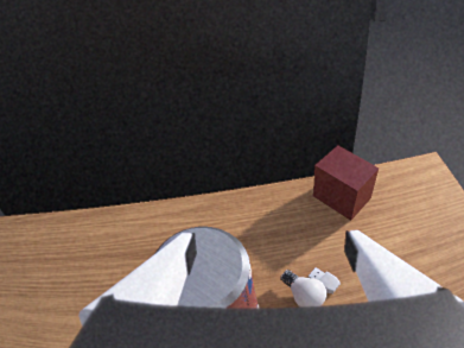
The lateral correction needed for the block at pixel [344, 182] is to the right.
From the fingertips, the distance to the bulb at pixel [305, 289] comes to 16cm.
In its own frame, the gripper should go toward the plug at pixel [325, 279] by 6cm to the right and 12cm down.
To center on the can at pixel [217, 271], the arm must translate left.
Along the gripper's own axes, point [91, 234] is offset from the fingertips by 21cm to the left, 11cm down and 20cm forward.
